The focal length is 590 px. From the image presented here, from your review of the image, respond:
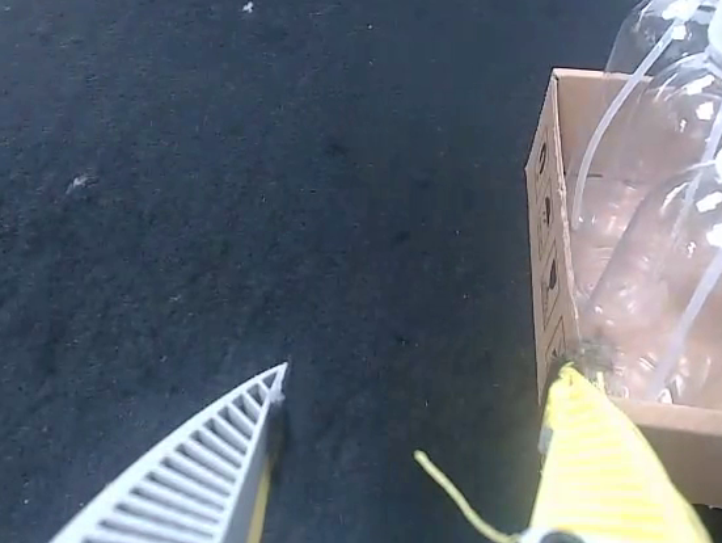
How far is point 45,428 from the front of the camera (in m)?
0.193

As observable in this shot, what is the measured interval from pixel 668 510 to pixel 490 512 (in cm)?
10.4

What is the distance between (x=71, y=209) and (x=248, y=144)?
0.258 feet

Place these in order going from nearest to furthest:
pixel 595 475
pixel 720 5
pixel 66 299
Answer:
1. pixel 595 475
2. pixel 720 5
3. pixel 66 299

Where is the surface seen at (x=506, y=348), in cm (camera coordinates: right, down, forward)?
(5.2, 2.7, 21.2)

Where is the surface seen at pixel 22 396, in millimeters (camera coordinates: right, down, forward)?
(-113, 42, 200)

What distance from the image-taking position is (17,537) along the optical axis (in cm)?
17.1

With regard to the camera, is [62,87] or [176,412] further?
[62,87]

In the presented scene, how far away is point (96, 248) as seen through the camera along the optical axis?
232mm

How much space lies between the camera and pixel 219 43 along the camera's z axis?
315 mm

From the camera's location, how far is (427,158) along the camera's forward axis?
0.264m

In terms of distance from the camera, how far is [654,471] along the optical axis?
0.306 feet

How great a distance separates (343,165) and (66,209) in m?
0.117

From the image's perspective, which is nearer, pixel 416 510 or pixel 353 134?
pixel 416 510

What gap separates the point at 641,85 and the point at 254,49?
0.193 metres

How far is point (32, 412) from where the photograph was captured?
0.645ft

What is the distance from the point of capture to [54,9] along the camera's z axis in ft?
1.098

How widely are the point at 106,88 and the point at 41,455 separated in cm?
18.5

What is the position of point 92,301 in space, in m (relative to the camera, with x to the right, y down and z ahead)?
(-0.098, 0.011, 0.217)

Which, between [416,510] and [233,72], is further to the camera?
[233,72]

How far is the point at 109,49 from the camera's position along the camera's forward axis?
31.3 cm

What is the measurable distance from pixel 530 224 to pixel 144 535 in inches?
7.72

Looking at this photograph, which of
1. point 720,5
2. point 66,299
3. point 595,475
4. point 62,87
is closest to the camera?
point 595,475
